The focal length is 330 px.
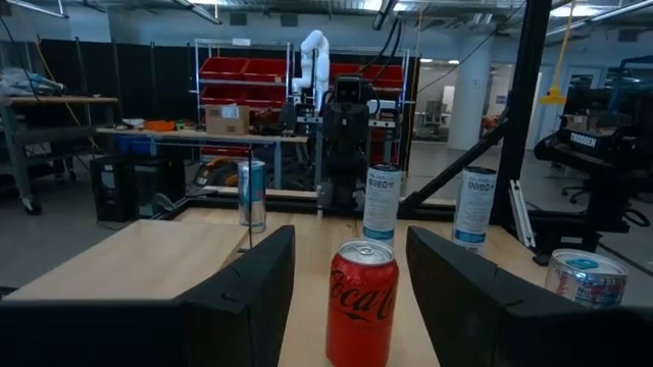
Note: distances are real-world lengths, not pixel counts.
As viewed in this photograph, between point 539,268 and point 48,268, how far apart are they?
261.2 centimetres

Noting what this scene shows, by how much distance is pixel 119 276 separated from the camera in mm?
390

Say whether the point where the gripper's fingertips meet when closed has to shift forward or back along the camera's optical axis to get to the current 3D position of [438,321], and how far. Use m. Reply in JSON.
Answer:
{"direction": "back", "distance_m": 0.024}

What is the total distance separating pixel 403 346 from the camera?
0.368 metres

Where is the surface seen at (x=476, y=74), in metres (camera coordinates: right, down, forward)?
(2.095, -1.584, 4.644)

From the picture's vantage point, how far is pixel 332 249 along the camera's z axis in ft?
1.976

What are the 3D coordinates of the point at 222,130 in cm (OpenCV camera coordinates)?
(-87.2, -46.0, 271.6)

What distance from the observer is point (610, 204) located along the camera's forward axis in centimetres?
73.1

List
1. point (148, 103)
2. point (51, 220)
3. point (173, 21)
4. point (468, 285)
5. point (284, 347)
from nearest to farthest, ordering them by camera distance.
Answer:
point (468, 285) < point (284, 347) < point (51, 220) < point (148, 103) < point (173, 21)

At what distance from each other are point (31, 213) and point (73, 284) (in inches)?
135.98

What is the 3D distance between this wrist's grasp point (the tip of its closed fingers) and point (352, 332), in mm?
221

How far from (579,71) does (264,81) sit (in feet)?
13.876

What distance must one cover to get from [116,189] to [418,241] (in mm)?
3396

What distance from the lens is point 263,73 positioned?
3.578 meters

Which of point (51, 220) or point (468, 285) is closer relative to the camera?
point (468, 285)

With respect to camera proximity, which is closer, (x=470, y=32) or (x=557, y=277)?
(x=557, y=277)

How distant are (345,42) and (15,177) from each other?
408.9cm

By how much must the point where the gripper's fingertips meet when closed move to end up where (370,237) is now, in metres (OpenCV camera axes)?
(0.063, 0.068, 0.466)

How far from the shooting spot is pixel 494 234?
2.318 feet

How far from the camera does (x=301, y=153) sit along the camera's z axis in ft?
11.742

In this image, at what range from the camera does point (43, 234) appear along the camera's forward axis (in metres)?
2.493

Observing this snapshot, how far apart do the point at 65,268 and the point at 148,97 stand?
4.026 m

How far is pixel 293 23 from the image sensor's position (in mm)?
4718

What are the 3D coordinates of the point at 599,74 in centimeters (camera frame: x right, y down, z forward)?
(367.5, -152.1, 443.6)

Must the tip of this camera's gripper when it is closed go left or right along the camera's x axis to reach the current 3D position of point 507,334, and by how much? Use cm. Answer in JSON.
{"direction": "right", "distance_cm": 2.2}

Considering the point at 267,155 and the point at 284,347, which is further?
the point at 267,155

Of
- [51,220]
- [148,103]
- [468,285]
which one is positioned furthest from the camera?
[148,103]
